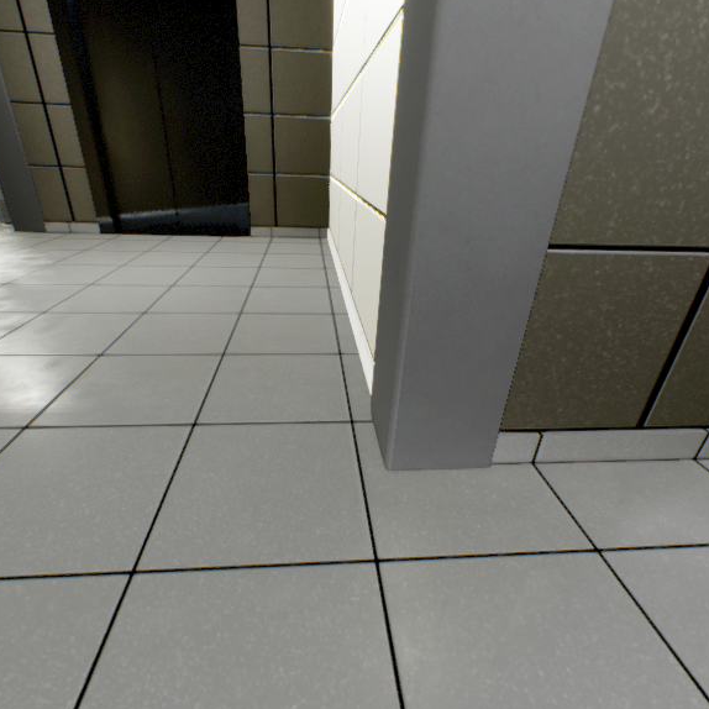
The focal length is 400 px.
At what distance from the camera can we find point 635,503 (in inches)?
41.0

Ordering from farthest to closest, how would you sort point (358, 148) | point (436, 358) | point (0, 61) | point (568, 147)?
point (0, 61) > point (358, 148) > point (436, 358) > point (568, 147)

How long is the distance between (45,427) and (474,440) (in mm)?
1273

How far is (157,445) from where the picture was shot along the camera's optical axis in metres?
1.13

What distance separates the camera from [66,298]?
2201 millimetres

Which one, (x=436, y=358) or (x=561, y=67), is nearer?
(x=561, y=67)

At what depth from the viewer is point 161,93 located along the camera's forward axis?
360cm

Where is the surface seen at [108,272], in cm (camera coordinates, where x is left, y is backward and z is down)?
(173, -271, -57)

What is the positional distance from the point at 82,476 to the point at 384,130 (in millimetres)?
1318

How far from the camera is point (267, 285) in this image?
8.51ft

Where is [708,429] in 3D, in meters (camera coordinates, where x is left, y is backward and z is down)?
(-1.02, -1.19, 0.22)

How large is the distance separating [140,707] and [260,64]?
14.1ft

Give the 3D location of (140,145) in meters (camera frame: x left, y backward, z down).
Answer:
(2.07, -3.76, -2.02)

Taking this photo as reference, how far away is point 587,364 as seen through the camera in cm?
104

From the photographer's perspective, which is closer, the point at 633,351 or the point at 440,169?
the point at 440,169

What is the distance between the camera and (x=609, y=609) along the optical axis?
30.8 inches

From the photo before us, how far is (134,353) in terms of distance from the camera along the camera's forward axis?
1635 mm

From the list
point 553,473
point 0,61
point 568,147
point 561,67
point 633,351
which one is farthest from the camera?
point 0,61

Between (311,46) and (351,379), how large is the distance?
3444mm

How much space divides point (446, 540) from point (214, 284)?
7.20 ft

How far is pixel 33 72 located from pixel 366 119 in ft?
11.9

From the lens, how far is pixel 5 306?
204cm
